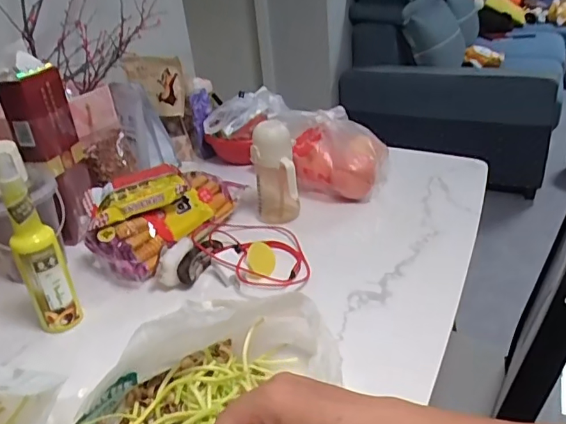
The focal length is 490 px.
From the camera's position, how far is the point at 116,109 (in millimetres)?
1008

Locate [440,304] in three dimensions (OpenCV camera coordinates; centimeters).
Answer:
(20.8, 12.3, 65.0)

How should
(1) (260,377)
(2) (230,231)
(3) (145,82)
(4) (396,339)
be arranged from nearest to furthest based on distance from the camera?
(1) (260,377)
(4) (396,339)
(2) (230,231)
(3) (145,82)

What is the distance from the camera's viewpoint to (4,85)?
28.75 inches

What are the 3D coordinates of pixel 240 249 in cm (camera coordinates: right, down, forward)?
(-6.9, 6.0, 79.8)

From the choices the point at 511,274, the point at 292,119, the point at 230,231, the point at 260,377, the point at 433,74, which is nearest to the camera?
the point at 260,377

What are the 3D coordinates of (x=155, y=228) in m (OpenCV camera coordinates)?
(-0.198, 0.026, 0.770)

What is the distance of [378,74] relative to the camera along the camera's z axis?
2.50 metres

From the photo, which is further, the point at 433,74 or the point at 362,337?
the point at 433,74

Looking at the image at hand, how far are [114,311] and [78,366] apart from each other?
8.6 cm

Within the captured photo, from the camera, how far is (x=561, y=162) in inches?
93.89

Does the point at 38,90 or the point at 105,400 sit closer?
the point at 105,400

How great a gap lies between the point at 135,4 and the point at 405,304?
78.5 centimetres

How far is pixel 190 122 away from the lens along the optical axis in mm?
1136

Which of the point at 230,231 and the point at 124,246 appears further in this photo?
the point at 230,231

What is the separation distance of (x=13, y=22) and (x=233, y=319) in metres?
0.67

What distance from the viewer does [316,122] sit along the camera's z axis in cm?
94.3

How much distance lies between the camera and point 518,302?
1584mm

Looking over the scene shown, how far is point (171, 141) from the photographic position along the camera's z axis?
3.577 feet

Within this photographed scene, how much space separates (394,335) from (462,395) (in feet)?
1.51

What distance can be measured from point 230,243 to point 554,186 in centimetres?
212.5

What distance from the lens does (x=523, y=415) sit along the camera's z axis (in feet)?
1.70

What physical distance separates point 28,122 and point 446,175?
2.360 ft
